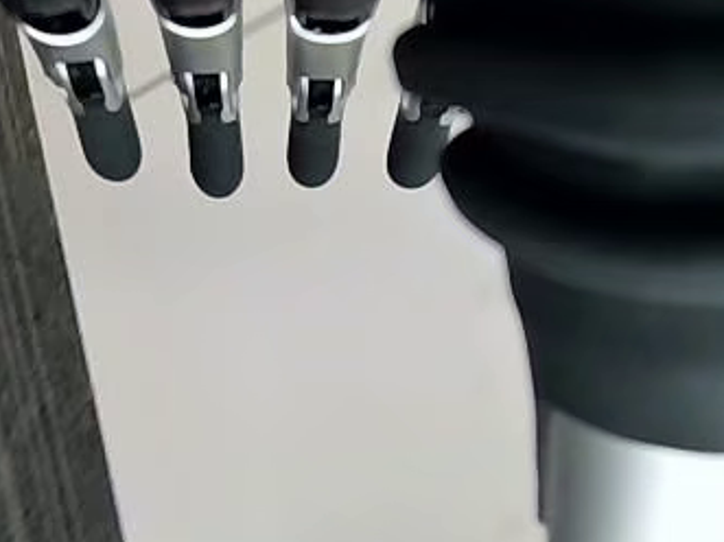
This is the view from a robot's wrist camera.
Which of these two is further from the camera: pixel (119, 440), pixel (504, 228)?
Pixel (119, 440)

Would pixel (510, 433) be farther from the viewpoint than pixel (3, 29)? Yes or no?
No

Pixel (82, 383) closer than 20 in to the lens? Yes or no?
No

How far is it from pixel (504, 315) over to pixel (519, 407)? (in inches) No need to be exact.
2 in

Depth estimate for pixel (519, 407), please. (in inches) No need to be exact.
13 in

